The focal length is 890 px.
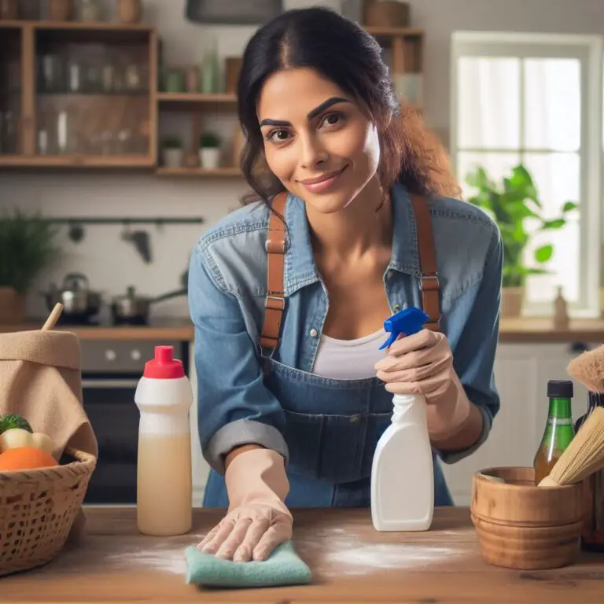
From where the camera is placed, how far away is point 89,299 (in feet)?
11.0

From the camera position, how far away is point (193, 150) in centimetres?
377

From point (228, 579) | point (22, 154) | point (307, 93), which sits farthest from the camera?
point (22, 154)

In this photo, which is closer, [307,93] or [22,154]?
[307,93]

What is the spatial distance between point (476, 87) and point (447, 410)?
3.00 metres

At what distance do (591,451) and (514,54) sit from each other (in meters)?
3.32

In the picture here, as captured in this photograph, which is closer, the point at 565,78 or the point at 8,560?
the point at 8,560

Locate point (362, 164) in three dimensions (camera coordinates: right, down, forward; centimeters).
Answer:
(9, -20, 128)

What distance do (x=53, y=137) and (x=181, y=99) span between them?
0.56 meters

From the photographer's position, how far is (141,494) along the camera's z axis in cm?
107

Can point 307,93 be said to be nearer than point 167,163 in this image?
Yes

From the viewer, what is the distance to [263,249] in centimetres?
137

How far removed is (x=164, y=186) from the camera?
3.82 metres

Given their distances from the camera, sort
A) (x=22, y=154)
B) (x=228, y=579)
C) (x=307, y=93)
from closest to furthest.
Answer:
(x=228, y=579)
(x=307, y=93)
(x=22, y=154)

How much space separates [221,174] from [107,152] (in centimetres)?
48

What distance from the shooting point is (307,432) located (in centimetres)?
142

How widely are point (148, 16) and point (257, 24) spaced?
1.52 ft

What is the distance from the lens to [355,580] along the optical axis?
904 mm

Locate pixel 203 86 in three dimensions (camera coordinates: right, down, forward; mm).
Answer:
(-403, -882, 3639)

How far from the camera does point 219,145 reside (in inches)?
146

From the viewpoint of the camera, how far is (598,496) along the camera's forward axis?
0.99m

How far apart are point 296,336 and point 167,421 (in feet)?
1.16

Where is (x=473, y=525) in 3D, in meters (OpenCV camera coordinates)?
(0.21, 0.28, 1.11)
